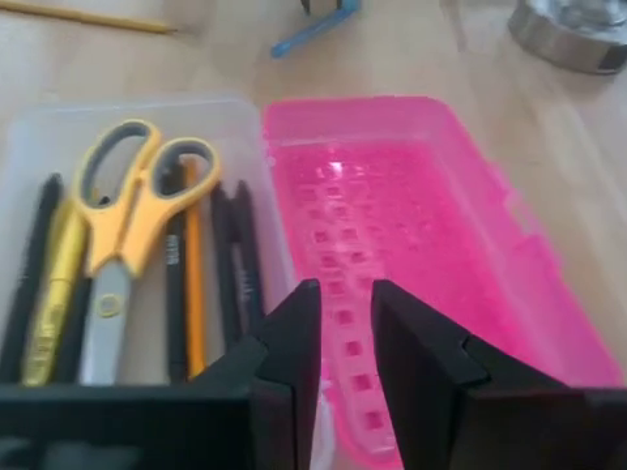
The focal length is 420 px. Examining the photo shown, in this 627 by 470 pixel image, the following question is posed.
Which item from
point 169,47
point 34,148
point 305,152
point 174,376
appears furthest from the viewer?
point 169,47

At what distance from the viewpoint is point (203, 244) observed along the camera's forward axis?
0.757 feet

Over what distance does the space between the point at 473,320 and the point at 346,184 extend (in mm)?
113

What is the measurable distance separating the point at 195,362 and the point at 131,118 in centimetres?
15.4

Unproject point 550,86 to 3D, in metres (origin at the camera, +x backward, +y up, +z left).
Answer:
(-0.393, 0.138, -0.221)

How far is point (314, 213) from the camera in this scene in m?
0.258

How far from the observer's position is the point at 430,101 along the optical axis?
296 mm

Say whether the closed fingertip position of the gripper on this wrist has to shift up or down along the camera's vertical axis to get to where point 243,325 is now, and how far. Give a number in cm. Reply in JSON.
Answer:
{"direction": "down", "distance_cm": 2.5}

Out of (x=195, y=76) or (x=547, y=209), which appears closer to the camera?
(x=547, y=209)

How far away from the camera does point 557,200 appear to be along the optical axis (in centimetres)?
30.1

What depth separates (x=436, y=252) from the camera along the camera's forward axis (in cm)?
25.4

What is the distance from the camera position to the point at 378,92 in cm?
34.9

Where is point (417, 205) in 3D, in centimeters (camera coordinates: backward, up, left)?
(-27.4, 1.9, -6.7)

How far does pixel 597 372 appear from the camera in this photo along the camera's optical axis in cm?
19.5

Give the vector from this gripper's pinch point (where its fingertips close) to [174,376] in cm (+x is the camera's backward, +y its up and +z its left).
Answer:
(-7.5, -4.4, 7.1)

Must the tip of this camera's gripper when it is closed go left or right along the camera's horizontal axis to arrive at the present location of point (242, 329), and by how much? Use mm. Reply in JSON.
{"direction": "left", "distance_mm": 43}

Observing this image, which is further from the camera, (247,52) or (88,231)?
(247,52)

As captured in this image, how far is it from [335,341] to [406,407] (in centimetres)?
13.0

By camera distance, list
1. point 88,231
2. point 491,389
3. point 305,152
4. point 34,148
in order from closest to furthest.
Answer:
point 491,389, point 88,231, point 34,148, point 305,152

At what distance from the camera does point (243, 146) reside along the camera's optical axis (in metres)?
0.260

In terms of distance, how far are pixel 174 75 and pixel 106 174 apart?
125 millimetres

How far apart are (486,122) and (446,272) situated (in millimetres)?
164

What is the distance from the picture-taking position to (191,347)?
0.630 feet

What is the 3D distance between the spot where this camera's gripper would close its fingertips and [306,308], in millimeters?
27

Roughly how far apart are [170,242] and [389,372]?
6.26 inches

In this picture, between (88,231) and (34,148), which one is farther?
(34,148)

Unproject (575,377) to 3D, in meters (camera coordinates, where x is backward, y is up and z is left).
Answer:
(-0.204, -0.069, -0.127)
